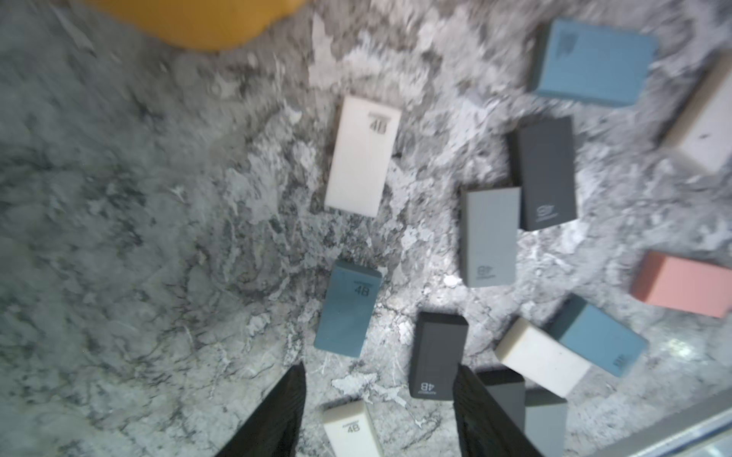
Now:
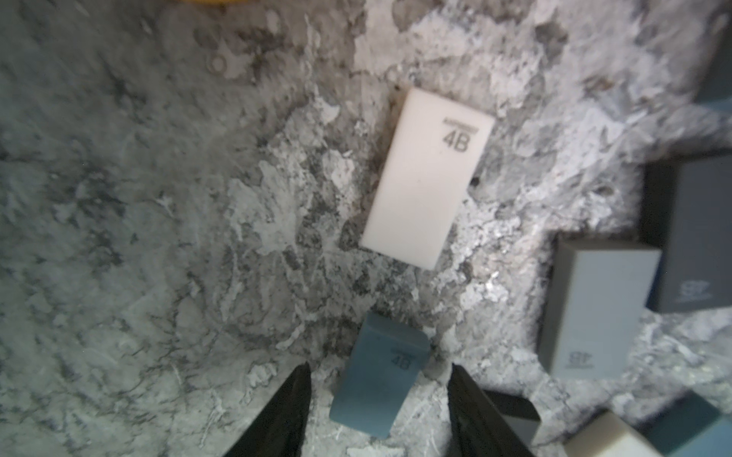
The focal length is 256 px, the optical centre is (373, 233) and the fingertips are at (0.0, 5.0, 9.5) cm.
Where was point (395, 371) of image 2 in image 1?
[358, 299]
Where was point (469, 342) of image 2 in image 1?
[413, 275]
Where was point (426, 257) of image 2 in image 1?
[370, 207]
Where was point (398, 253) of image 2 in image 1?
[351, 207]
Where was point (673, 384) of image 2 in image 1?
[559, 289]
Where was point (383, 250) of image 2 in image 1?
[339, 205]
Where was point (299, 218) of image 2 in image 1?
[279, 193]
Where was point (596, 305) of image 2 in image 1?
[487, 230]
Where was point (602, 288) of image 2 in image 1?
[488, 218]
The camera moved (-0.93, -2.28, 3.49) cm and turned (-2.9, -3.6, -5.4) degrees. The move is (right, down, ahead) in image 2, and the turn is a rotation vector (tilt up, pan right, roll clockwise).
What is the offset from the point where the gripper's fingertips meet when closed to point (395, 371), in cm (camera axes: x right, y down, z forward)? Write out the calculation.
Same point in image 1: (358, 299)
Lens distortion: small
With the camera's turn undone = (358, 299) rotated by (2.9, 3.6, 5.4) degrees = (369, 284)
Shift in y = 284 - 371 = -87 px
Pixels from centre = 284 - 233 = 51 px
Depth = (focal length × move down - pixels from centre × move ahead) / shift = (256 × (-2.28) - 51 × 3.49) / (-87) = (-583.68 - 177.99) / (-87) = -761.67 / (-87) = 8.8 cm
Right of the camera ≈ 0.7 cm
Down from the camera ≈ 4.4 cm
Offset = (right, down, depth) - fingertips = (0.7, 4.4, 8.8) - (0.0, 5.0, 9.5) = (0.7, -0.6, -0.7) cm
Between the fingers? yes
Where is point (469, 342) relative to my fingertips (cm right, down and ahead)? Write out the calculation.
Same point in image 1: (413, 275)
Lens distortion: small
With the camera's turn undone = (413, 275) rotated by (2.9, 3.6, 5.4) degrees = (426, 267)
Shift in y = 267 - 342 = -75 px
Pixels from centre = 267 - 233 = 34 px
Depth = (focal length × move down - pixels from centre × move ahead) / shift = (256 × (-2.28) - 34 × 3.49) / (-75) = (-583.68 - 118.66) / (-75) = -702.34 / (-75) = 9.4 cm
Right of the camera ≈ 3.5 cm
Down from the camera ≈ 3.7 cm
Offset = (right, down, depth) - fingertips = (3.5, 3.7, 9.4) - (0.0, 5.0, 9.5) = (3.5, -1.3, -0.1) cm
Between the fingers? maybe
